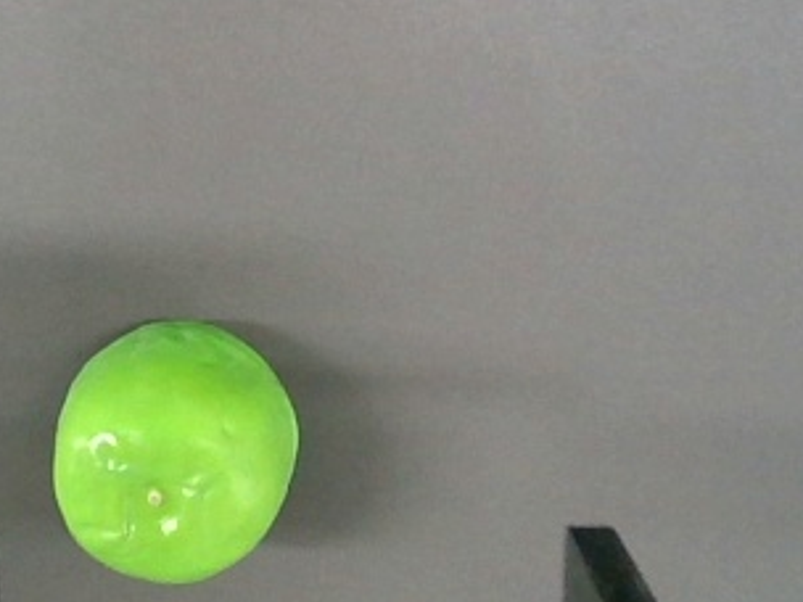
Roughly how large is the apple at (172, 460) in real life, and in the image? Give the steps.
Actual span ≈ 7.9 cm
Edges: (143, 580), (207, 324)
Apparent span = √((207 − 143)² + (580 − 324)²) = 264 px
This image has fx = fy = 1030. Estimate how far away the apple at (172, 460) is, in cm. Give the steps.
Depth = focal length × actual span ÷ apparent span = 1030 × 7.9 ÷ 264 = 30.8 cm
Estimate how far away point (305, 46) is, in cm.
34.3
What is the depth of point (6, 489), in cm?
37.0
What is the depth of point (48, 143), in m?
0.349
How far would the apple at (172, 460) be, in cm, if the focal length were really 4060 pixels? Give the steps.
Depth = focal length × actual span ÷ apparent span = 4060 × 7.9 ÷ 264 = 121.5 cm
